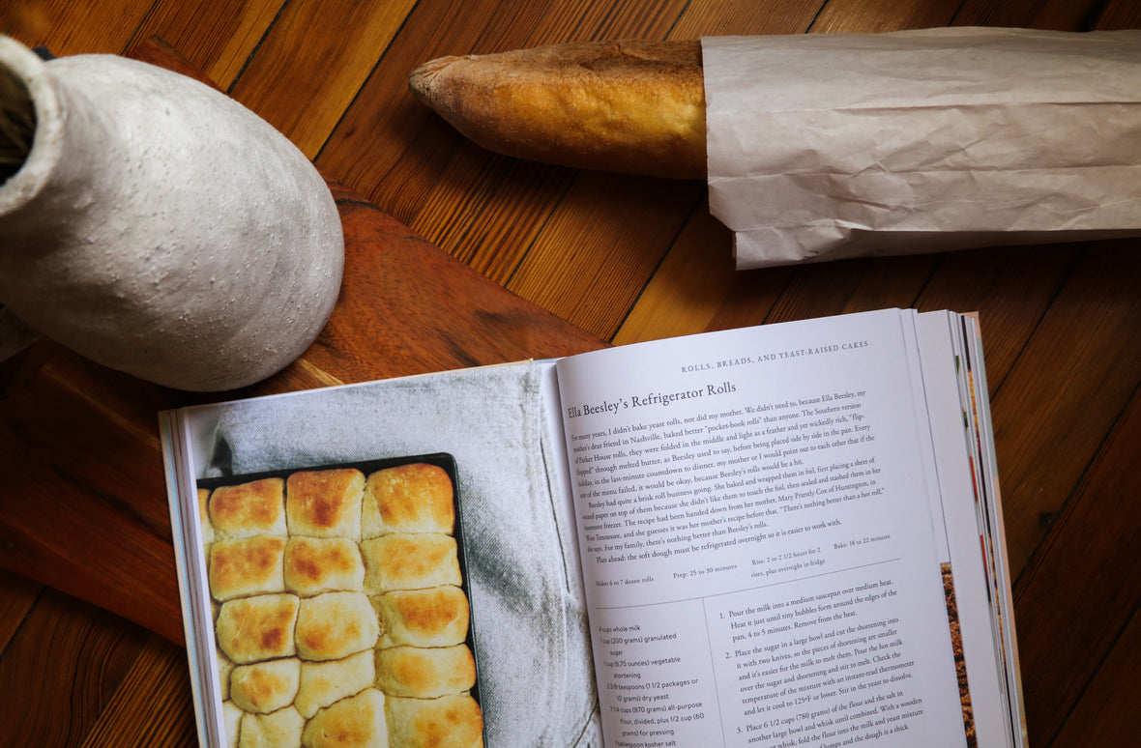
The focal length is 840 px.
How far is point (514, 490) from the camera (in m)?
0.526
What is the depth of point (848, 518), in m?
0.514
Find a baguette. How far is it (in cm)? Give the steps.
Pixel: (580, 103)
Opposite edges: (411, 88), (703, 115)
Size in pixels = √((703 - 411)² + (115 - 88)²) = 293 px
True size ≈ 18.0 cm
Depth = focal length × true size / size in pixels = 840 × 18.0 / 293 = 51.6 cm
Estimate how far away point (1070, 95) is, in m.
0.477
